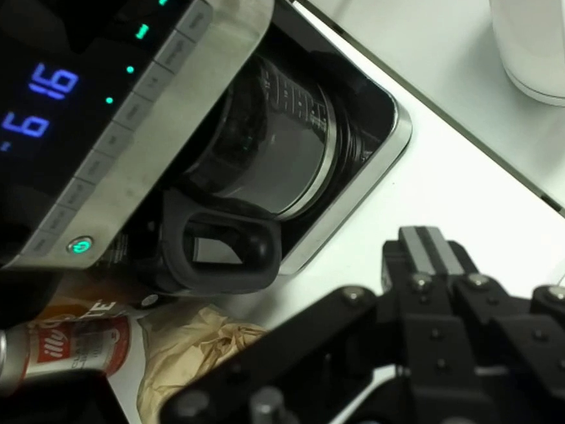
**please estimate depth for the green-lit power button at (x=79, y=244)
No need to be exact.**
26 cm

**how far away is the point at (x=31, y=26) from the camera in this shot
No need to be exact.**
17 cm

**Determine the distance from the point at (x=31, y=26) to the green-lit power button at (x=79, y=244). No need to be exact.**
12 cm

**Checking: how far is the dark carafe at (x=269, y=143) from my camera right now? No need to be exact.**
33 cm

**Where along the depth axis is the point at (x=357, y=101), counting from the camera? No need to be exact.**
40 cm

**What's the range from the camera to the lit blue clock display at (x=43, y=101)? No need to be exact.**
20 cm

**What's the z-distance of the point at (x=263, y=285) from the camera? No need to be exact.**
39 cm

